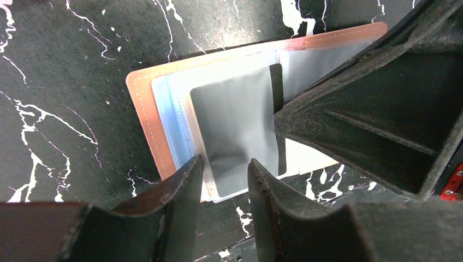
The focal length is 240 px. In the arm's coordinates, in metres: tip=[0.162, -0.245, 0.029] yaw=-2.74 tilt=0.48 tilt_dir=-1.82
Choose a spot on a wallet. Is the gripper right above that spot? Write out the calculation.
Wallet: pixel (208, 97)
Where the gripper would land: (221, 157)
Error right in the picture ≈ -0.007 m
Error up in the picture ≈ 0.040 m
Picture right, in the arm's axes = (cos(yaw), sin(yaw)) = (cos(-2.74), sin(-2.74)) = (-0.920, -0.391)
Picture up, in the arm's axes = (-sin(yaw), cos(yaw)) = (0.391, -0.920)
Move = error right × picture right + error up × picture up = -0.007 × (-0.920, -0.391) + 0.040 × (0.391, -0.920) = (0.022, -0.034) m
New position = tip + move = (0.162, -0.245) + (0.022, -0.034) = (0.184, -0.279) m
Distance to move = √(0.022² + (-0.034)²) = 0.040 m
Lined up (within 0.02 m)? 0.040 ≥ 0.02, so no
